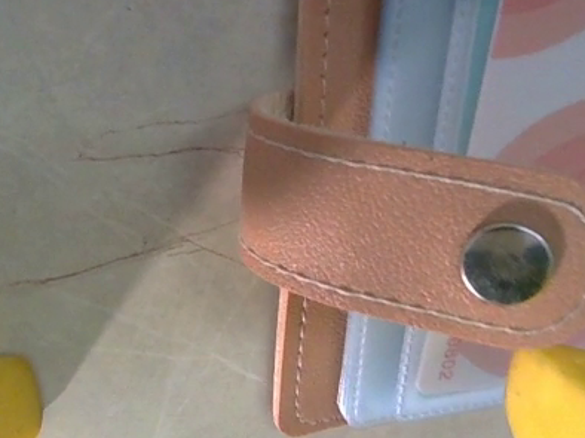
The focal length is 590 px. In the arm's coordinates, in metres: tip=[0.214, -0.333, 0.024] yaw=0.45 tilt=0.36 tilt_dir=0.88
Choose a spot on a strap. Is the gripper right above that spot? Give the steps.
Strap: at (358, 223)
Going straight down, the gripper lands at: (249, 348)
Gap right in the image: about 0.006 m
Gap up in the image: about 0.034 m
Image right, in the arm's axes = (cos(yaw), sin(yaw)) = (cos(0.45), sin(0.45)) = (0.900, 0.435)
Image up, in the arm's axes = (-sin(yaw), cos(yaw)) = (-0.435, 0.900)
Move = gap right * image right + gap up * image up = 0.006 * (0.900, 0.435) + 0.034 * (-0.435, 0.900) = (-0.009, 0.033) m
New position = tip + move = (0.214, -0.333) + (-0.009, 0.033) = (0.205, -0.300) m
Length of the move = sqrt((-0.009)^2 + 0.033^2) = 0.034 m
Lined up (within 0.02 m)? 0.034 >= 0.02, so no
